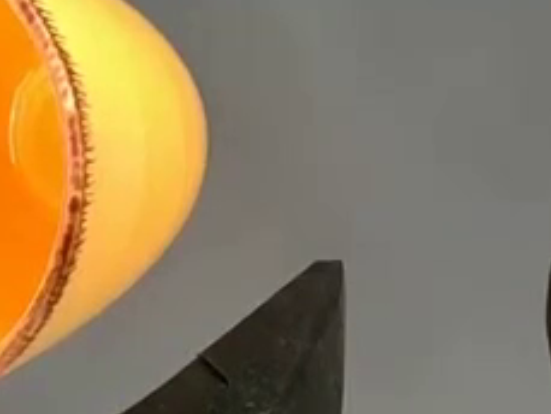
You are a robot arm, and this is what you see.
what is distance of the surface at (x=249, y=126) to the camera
22.8 cm.
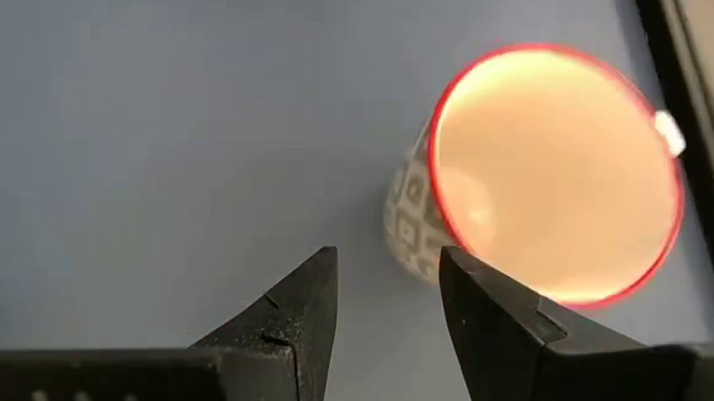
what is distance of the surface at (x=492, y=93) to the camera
13.2 cm.
